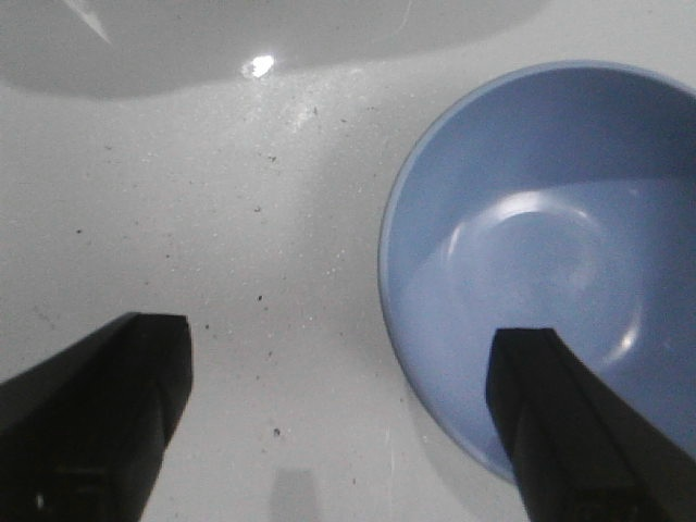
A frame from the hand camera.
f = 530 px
Operator: what depth is the spot at pixel (169,411) at
I need it in centimetres.
Robot: 10 centimetres.
Operator: How far would I have to move to get from the spot at pixel (332,308) to the spot at pixel (135,106) in a straight line in centimetres?
Robot: 13 centimetres.
Operator: What's the z-distance of the spot at pixel (584,204) from the camera in centimetres?
Robot: 22 centimetres.
Operator: How far from the camera would you say the spot at pixel (135,106) is in centimetres?
Robot: 24 centimetres.
Operator: The spot at pixel (392,272) or the spot at pixel (492,148), farther from camera?
Robot: The spot at pixel (492,148).
Operator: Say the depth of the spot at pixel (405,172). I need it in centimetres.
Robot: 17 centimetres.
Operator: Is the spot at pixel (332,308) out past 10 centimetres from the camera?
Robot: Yes.
